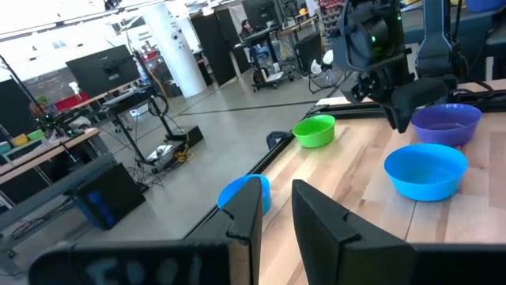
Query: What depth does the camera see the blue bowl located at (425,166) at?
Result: 18.2in
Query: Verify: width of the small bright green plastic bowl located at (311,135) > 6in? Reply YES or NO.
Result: NO
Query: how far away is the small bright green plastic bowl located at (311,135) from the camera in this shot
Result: 26.2in
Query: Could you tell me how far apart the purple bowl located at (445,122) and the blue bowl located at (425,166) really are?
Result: 6.4in
